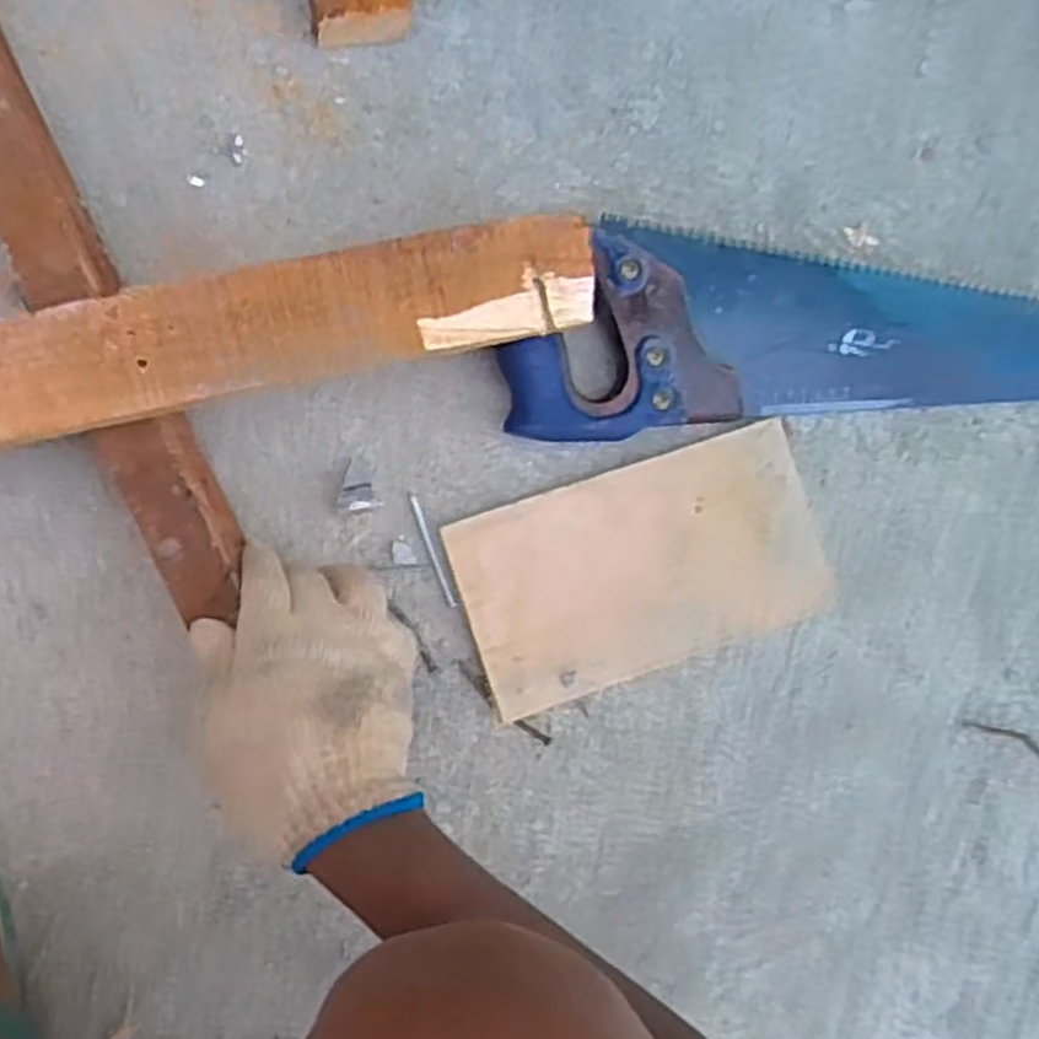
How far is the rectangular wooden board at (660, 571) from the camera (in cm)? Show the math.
Opposite edges: (468, 626), (813, 512)
True size ≈ 22.4 cm
Size in the image = √((813 − 468)² + (626 − 512)²) = 363 px
Focal length ≈ 940 px
Distance from the camera = focal length × true size ÷ size in the image = 940 × 22.4 ÷ 363 = 58.0 cm
